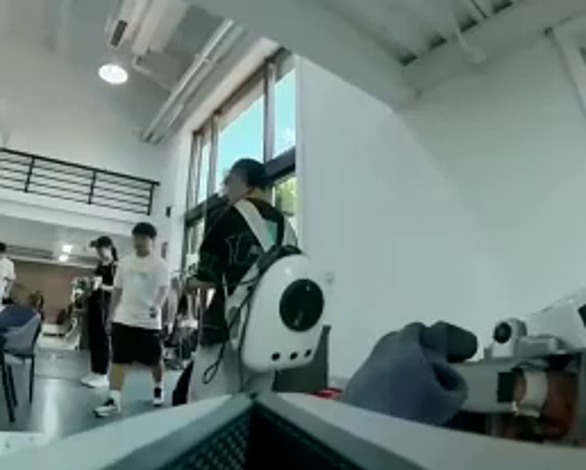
Compare the depth of the surface at (416, 119) and the surface at (14, 114). Which is farther?
a. the surface at (416, 119) b. the surface at (14, 114)
b

Could you estimate how far the surface at (387, 250) is from the camera?
a. 2.47 meters b. 1.45 meters c. 7.17 meters d. 4.21 meters
a

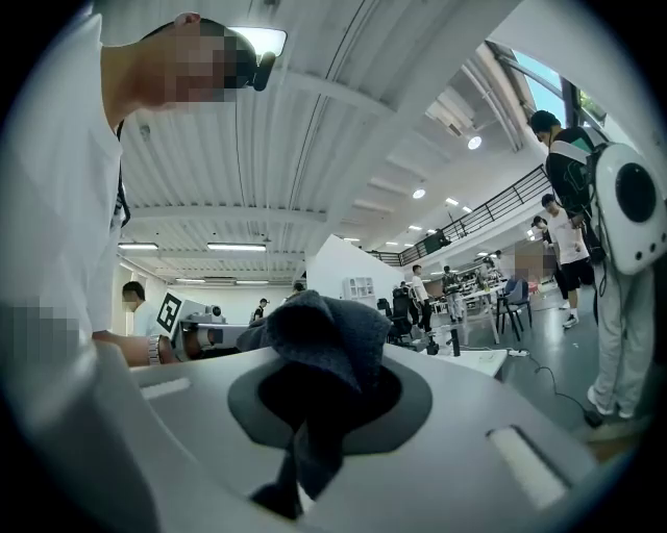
Compare the depth of the surface at (290, 189) and the surface at (398, 131). Which is farther?
a. the surface at (398, 131) b. the surface at (290, 189)
b

Could you estimate how far the surface at (418, 348) is from the camera?
a. 7.95 meters b. 1.30 meters c. 2.38 meters d. 4.34 meters
c

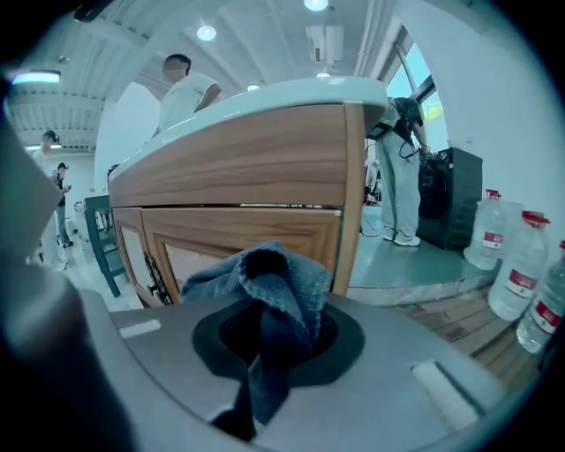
Could you estimate how far the surface at (375, 192) is from the camera?
a. 3.72 meters b. 1.23 meters c. 2.14 meters d. 6.45 meters
a

